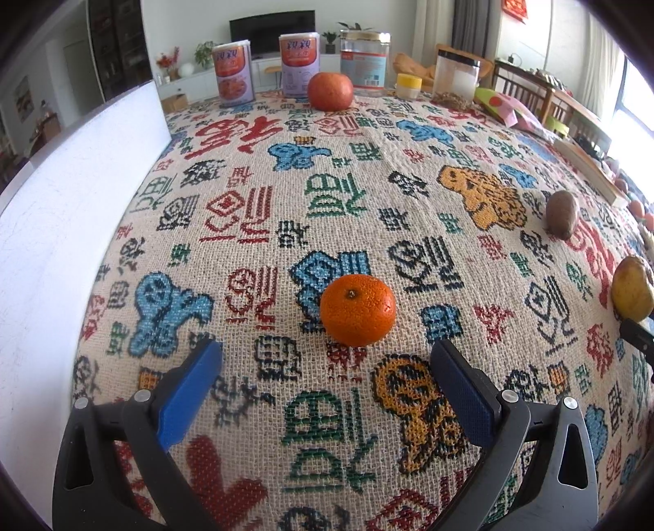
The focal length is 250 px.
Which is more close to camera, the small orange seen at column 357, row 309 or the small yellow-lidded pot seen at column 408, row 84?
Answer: the small orange
